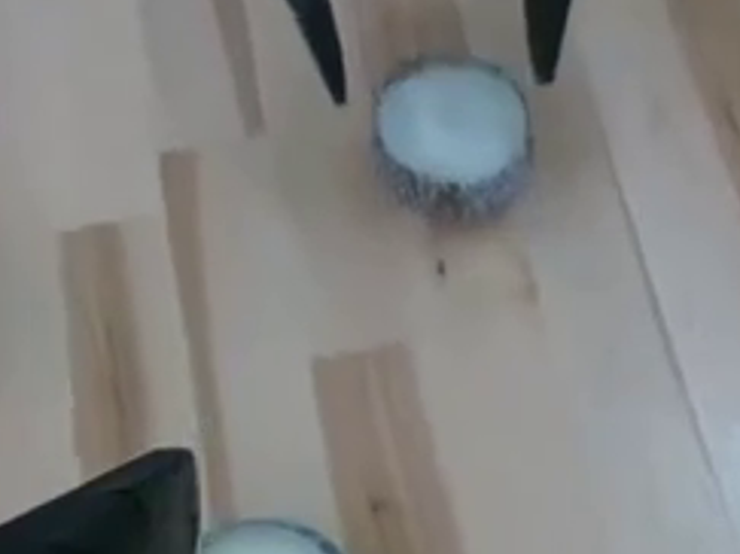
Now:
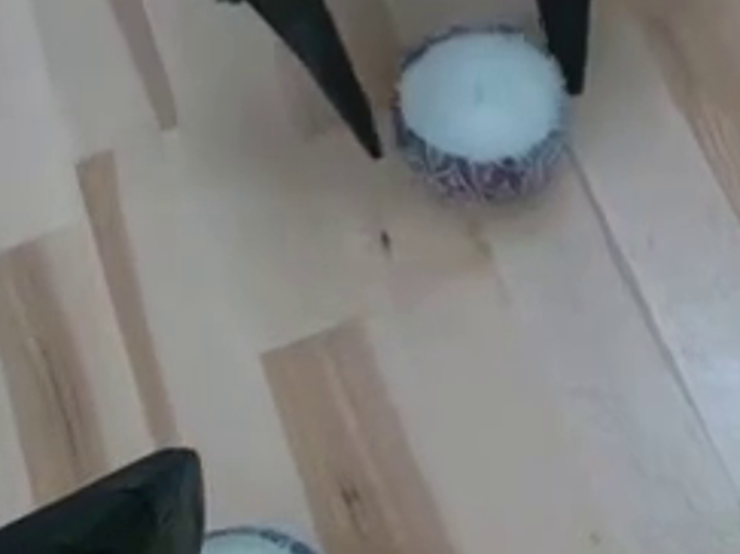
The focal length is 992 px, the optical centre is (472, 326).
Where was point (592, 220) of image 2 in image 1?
[639, 279]
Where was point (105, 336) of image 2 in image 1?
[167, 321]
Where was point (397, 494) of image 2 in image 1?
[421, 510]
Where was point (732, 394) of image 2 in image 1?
out of view
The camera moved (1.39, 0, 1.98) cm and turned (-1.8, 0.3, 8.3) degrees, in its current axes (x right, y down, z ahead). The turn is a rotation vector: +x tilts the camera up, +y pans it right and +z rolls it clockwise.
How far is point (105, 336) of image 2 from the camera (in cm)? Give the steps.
Match in image 1: (167, 321)
Lens distortion: small
With the camera's turn undone = (167, 321) rotated by (1.8, -0.3, -8.3) degrees = (162, 334)
Shift in x = 162 - 105 = 57 px
Pixels from centre = 162 - 472 = -310 px
Depth = (focal length · move right - pixels from centre · move ahead) / shift = (992 · 1.39 - (-310) · 1.98) / 57 = (1378.88 - (-613.8)) / 57 = 1992.68 / 57 = 35.0 cm
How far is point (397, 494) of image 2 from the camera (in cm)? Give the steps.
Match in image 1: (421, 510)
Lens distortion: small
With the camera's turn undone = (421, 510) rotated by (1.8, -0.3, -8.3) degrees = (441, 484)
Shift in x = 441 - 397 = 44 px
Pixels from centre = 441 - 472 = -31 px
Depth = (focal length · move right - pixels from centre · move ahead) / shift = (992 · 1.39 - (-31) · 1.98) / 44 = (1378.88 - (-61.38)) / 44 = 1440.26 / 44 = 32.7 cm
